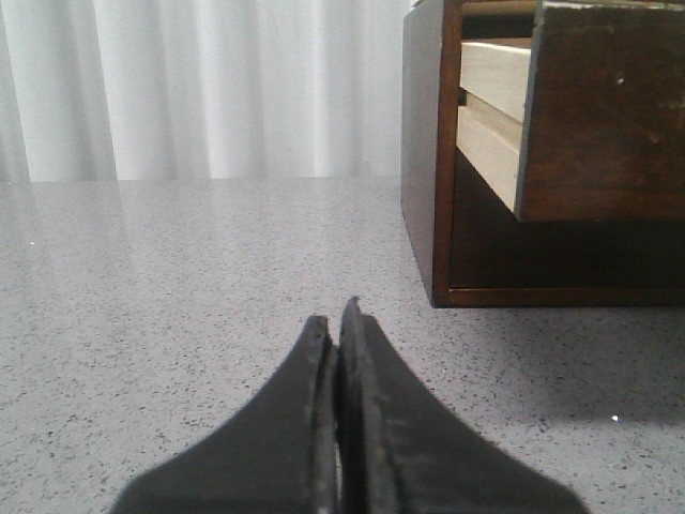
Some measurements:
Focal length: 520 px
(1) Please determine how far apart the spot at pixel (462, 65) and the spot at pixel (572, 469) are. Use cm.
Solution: around 22.2 centimeters
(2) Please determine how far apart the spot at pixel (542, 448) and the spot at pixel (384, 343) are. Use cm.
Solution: around 18.0 centimeters
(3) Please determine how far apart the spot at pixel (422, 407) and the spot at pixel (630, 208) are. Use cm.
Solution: around 15.5 centimeters
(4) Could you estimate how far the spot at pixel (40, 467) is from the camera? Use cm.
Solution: around 23.9 centimeters
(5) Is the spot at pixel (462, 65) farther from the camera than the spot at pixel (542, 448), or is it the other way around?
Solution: the spot at pixel (462, 65)
